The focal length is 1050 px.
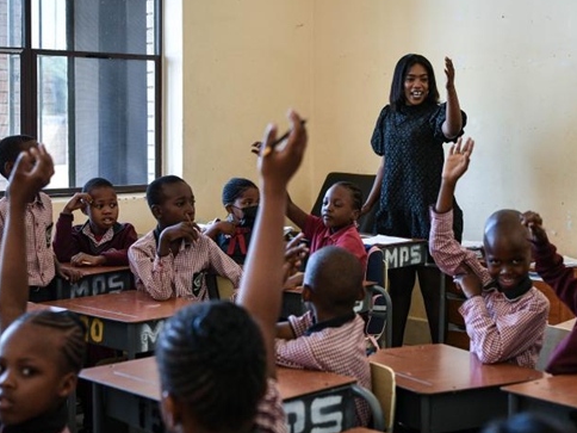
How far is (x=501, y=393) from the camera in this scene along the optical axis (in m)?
3.03

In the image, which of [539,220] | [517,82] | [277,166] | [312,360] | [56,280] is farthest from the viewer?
[517,82]

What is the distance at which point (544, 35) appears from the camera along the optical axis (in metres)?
6.12

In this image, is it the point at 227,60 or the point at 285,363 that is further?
the point at 227,60

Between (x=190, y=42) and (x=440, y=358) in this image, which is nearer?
(x=440, y=358)

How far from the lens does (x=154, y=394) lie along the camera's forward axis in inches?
105

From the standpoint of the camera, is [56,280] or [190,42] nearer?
[56,280]

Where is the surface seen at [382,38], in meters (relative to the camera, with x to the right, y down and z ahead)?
(0.64, -1.21, 7.13)

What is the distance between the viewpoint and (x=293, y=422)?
8.59 feet

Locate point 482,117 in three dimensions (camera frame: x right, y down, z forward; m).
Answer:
(1.21, -0.62, 6.48)

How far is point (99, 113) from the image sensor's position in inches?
270

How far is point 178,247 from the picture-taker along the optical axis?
462cm

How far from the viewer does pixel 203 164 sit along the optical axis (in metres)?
7.13

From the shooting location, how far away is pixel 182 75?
6.98m

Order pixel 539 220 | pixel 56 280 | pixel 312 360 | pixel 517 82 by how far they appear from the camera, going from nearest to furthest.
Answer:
pixel 312 360
pixel 539 220
pixel 56 280
pixel 517 82

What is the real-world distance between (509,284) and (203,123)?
160 inches

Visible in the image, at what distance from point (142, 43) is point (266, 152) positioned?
546 cm

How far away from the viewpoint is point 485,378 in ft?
9.99

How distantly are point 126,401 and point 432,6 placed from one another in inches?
181

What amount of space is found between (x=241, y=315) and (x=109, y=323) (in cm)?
241

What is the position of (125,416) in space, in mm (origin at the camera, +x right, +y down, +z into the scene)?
(-434, 536, 2832)

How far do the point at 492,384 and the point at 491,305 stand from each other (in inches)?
18.7

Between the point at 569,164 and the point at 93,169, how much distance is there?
298 centimetres
